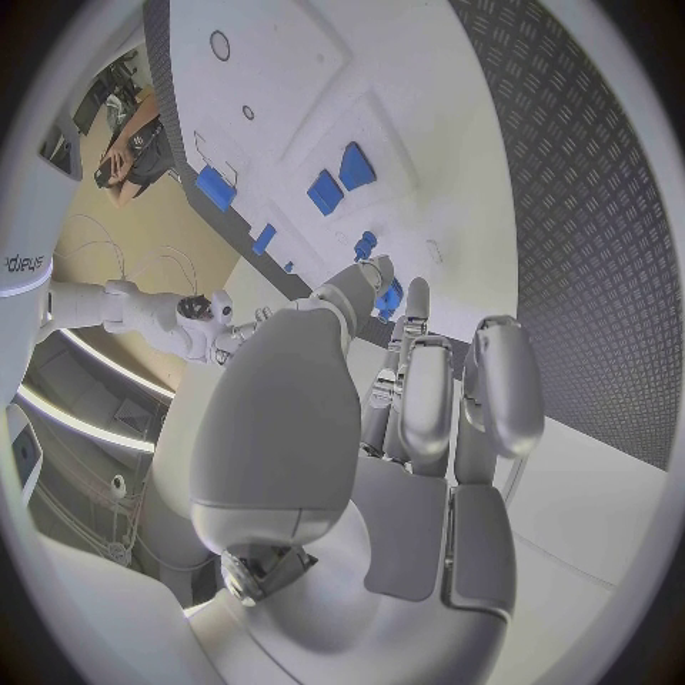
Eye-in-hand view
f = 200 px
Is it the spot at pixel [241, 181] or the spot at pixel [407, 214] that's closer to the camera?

the spot at pixel [407, 214]

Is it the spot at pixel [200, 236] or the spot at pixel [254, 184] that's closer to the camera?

the spot at pixel [254, 184]

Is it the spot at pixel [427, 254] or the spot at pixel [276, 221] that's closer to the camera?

the spot at pixel [427, 254]

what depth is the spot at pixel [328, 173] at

approx. 12.0 centimetres

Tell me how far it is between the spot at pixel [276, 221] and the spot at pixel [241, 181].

approx. 7.1 centimetres

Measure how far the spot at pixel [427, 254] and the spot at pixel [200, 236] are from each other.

approx. 213.2 centimetres

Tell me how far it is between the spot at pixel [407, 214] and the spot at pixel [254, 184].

approx. 19.2 centimetres

